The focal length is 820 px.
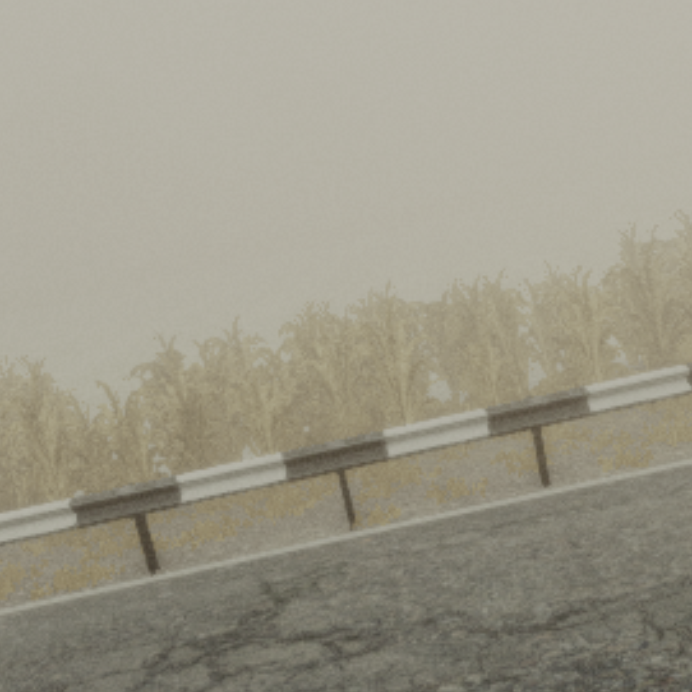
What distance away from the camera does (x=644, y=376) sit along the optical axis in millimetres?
7745

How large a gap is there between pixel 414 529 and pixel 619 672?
304cm

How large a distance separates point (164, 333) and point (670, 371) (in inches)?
1124

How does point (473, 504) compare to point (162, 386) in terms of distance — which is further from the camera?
point (162, 386)

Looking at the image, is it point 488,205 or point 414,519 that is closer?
point 414,519

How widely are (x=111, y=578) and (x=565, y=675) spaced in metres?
5.05

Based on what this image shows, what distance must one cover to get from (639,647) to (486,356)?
18.7 ft

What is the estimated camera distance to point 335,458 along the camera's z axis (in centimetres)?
790

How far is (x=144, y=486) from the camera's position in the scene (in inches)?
309

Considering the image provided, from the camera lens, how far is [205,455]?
33.9 ft

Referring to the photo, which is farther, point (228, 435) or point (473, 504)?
point (228, 435)

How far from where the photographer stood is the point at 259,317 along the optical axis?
31891 mm

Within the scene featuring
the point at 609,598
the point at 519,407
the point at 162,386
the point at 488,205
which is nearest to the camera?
the point at 609,598

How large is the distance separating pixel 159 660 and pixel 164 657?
0.13ft

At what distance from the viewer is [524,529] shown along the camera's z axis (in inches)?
271

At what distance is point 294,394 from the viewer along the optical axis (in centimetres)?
1153

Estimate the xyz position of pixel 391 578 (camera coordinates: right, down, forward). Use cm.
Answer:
(39, 188, 654)

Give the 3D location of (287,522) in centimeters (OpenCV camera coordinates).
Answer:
(-61, 193, 888)

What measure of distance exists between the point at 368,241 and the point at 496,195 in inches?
613

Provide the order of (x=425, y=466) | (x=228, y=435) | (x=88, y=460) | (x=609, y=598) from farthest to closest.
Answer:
1. (x=228, y=435)
2. (x=88, y=460)
3. (x=425, y=466)
4. (x=609, y=598)
